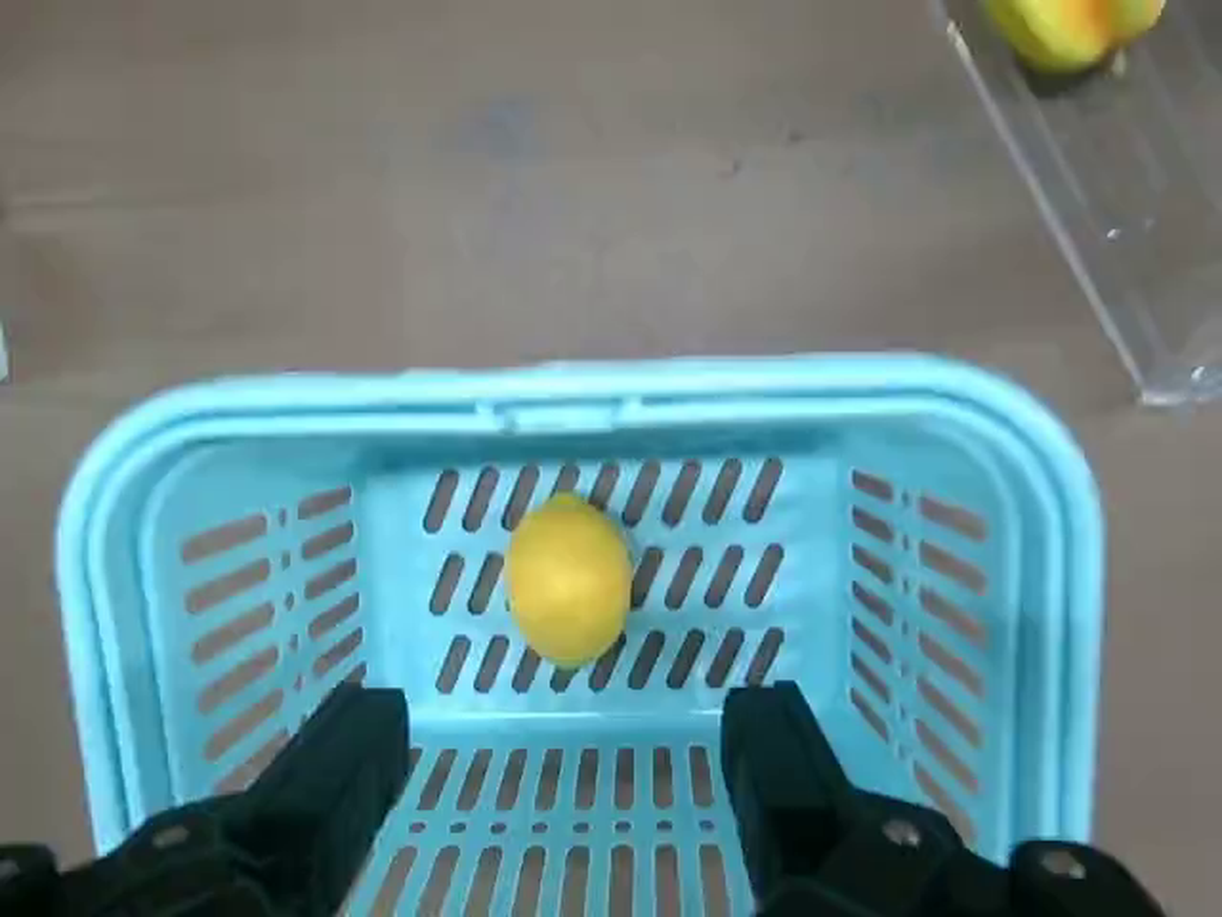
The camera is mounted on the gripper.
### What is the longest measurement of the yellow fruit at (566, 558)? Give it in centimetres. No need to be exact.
8

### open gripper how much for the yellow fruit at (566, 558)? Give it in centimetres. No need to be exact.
6

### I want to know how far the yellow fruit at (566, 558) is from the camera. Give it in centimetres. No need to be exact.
35

